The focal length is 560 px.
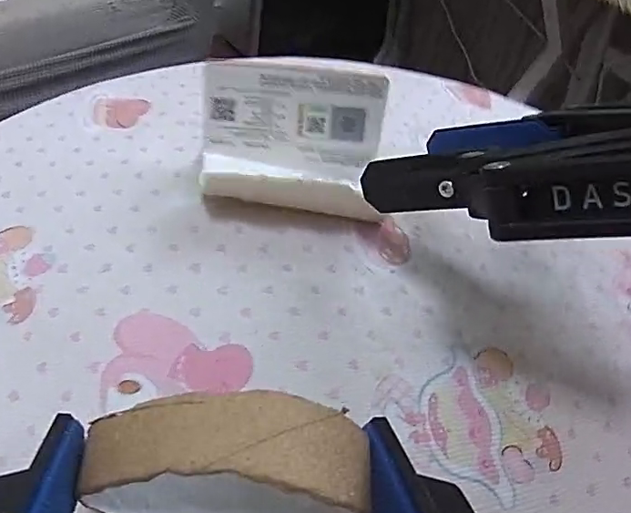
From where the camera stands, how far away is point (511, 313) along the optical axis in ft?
0.662

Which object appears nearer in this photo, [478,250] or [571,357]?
[571,357]

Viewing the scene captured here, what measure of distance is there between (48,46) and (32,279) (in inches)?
31.52

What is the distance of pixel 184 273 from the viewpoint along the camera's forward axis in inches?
7.47

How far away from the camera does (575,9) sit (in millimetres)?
1011

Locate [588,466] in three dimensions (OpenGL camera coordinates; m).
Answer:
(0.092, -0.065, -0.158)

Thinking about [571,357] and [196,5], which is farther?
[196,5]

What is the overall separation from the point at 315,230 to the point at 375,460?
12.4 cm

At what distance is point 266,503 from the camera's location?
122 millimetres

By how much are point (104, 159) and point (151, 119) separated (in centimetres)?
4.0

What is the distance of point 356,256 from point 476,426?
3.09 inches

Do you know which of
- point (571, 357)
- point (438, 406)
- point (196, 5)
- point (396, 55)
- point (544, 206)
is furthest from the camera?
point (396, 55)

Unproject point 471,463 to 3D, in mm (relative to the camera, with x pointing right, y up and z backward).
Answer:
(48, -60, -154)

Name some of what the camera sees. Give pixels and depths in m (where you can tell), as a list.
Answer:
- brown cardboard tape ring [224,441]
- white package [288,135]: 0.230 m
- pink-patterned round table [61,337]: 0.160 m

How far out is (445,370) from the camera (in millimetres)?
178

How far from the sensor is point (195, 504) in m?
0.120

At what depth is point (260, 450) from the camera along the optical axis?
3.65 inches

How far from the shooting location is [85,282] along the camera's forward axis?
179 millimetres
